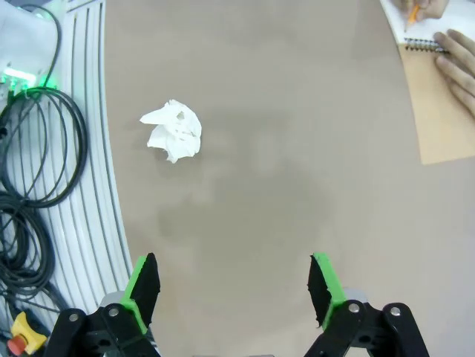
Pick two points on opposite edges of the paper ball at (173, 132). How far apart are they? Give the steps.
True size ≈ 5.1 cm
Edge pixels: (149, 147), (197, 118)
Size in the image = √((197 - 149)² + (147 - 118)²) = 56 px
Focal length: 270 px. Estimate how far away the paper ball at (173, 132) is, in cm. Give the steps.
Distance = focal length · true size / size in the image = 270 · 5.1 / 56 = 24.6 cm
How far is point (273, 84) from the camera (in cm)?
24.7
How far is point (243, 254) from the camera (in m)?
0.26
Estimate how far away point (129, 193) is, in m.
0.26
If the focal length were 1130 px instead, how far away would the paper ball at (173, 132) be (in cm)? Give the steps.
Distance = focal length · true size / size in the image = 1130 · 5.1 / 56 = 102.9 cm
